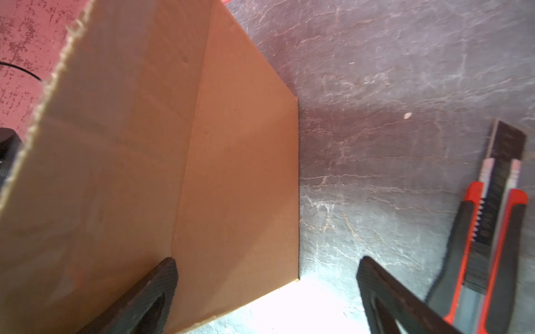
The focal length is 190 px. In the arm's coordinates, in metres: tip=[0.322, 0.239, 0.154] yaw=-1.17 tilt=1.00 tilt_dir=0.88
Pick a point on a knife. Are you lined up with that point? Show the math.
Knife: at (487, 228)
Going straight down, the gripper lands at: (338, 254)
Offset right in the picture ≈ 0.114 m
Offset up in the picture ≈ 0.019 m
Picture right, in the arm's axes = (cos(yaw), sin(yaw)) = (cos(-1.17), sin(-1.17)) = (0.390, -0.921)
Picture up, in the arm's axes = (-sin(yaw), cos(yaw)) = (0.921, 0.390)
Move = offset right × picture right + offset up × picture up = 0.114 × (0.390, -0.921) + 0.019 × (0.921, 0.390) = (0.062, -0.098) m
Target = tip + move = (0.322, 0.239) + (0.062, -0.098) = (0.384, 0.141) m
Length of the move = √(0.062² + (-0.098)²) = 0.116 m
Lined up (within 0.02 m)? 0.116 ≥ 0.02, so no
